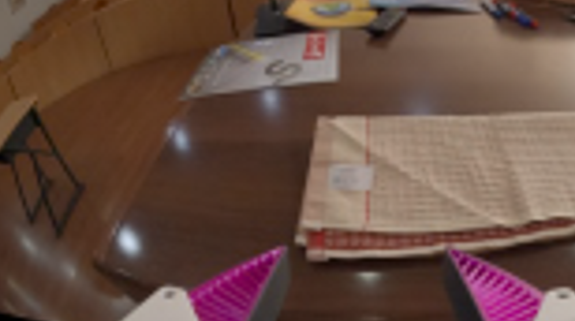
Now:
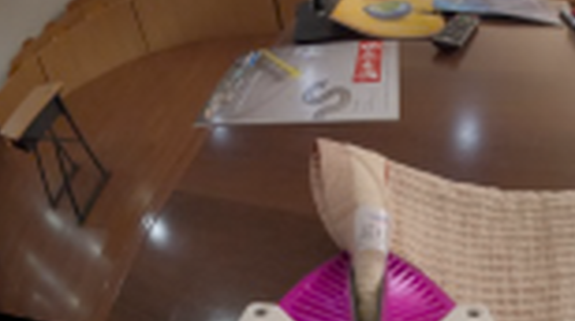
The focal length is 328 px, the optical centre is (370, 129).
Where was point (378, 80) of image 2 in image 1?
[323, 57]
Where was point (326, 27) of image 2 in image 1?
[281, 23]
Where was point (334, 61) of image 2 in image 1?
[287, 47]
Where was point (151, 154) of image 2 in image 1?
[120, 165]
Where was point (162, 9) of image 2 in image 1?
[123, 26]
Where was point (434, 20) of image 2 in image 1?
[369, 14]
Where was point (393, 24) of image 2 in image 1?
[336, 19]
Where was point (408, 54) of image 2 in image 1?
[347, 39]
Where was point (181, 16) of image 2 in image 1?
[141, 33]
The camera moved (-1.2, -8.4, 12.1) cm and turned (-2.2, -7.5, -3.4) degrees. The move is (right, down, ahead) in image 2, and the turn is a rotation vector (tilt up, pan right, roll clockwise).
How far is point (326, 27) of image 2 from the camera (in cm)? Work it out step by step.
Match in image 1: (281, 23)
Lens distortion: too large to triangulate
Depth by eye ≈ 56.3 cm
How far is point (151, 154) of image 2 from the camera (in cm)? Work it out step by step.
Match in image 1: (120, 165)
Lens distortion: too large to triangulate
Depth by eye ≈ 179.1 cm
